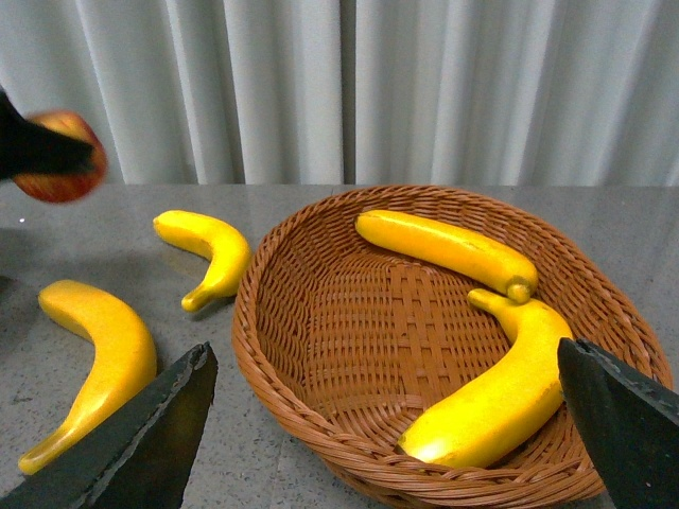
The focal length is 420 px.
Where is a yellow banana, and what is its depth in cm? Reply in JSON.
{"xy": [460, 249], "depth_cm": 37.5}
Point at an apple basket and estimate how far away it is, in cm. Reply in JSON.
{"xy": [357, 334], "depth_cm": 32.8}
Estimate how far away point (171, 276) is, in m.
0.425
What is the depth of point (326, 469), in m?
0.243
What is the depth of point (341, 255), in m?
0.422
